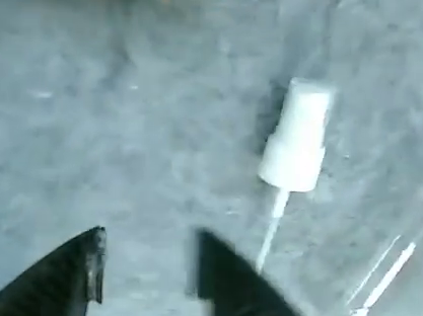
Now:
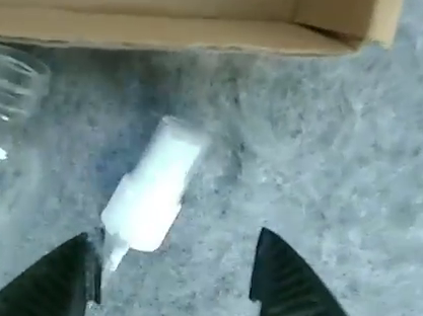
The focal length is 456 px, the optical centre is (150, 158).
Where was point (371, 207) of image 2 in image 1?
[222, 138]
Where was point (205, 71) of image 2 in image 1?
out of view
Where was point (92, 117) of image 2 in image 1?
out of view
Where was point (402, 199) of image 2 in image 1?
[245, 137]
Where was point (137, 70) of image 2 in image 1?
out of view
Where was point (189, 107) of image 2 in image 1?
[87, 8]
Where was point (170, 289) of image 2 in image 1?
[41, 169]
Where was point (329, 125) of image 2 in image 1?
[200, 57]
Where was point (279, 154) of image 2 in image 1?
[155, 72]
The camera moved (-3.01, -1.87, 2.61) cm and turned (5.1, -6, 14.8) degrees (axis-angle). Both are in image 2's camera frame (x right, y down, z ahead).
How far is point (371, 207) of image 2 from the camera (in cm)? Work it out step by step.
Match in image 1: (222, 138)
Lens distortion: small
Corrected for the turn = (222, 138) rotated by (-5.1, 6, -14.8) degrees = (269, 154)
Disparity in x = 269 − 371 = -102 px
Pixels from centre = 269 − 150 = 119 px
Depth = (focal length × move right − pixels from centre × move ahead) / disparity = (456 × (-3.01) − 119 × 2.61) / (-102) = (-1372.56 − 310.59) / (-102) = -1683.15 / (-102) = 16.5 cm
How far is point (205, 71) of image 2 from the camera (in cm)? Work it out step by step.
Match in image 1: out of view, so can't triangulate
Depth by eye ≈ 14.9 cm
